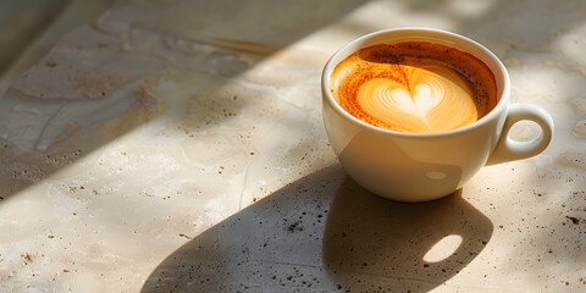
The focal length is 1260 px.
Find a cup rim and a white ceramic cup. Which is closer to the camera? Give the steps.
Cup rim: pixel (431, 37), depth ≈ 67.5 cm
White ceramic cup: pixel (434, 150), depth ≈ 61.2 cm
Comparison: 61.2 < 67.5
Answer: white ceramic cup
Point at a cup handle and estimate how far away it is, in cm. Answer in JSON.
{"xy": [518, 147], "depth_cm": 64.9}
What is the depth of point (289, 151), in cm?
70.7
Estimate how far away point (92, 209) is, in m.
0.674
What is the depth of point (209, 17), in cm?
81.8
